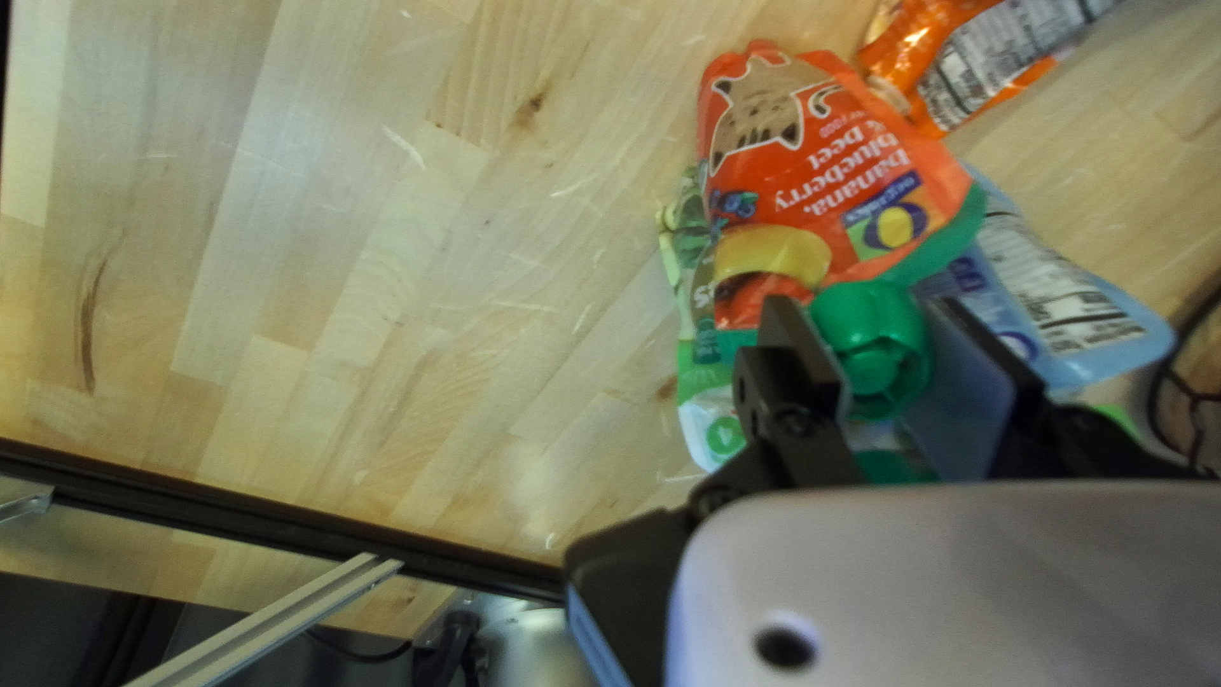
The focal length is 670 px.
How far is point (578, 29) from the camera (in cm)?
23.5
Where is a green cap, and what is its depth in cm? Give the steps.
Position in the image: (878, 346)
Endpoints: (854, 282), (902, 406)
Size in the image = √((902 - 854)² + (406 - 282)²) = 133 px
Real size ≈ 3.0 cm
Distance from the camera = focal length · real size / size in the image = 670 · 3.0 / 133 = 15.1 cm
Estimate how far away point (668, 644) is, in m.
0.09
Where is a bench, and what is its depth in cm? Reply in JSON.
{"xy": [317, 254], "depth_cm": 29.1}
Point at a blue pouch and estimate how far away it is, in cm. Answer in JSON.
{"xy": [1062, 299], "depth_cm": 20.3}
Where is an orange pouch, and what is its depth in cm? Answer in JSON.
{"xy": [986, 63], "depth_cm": 25.0}
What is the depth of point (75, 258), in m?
0.28
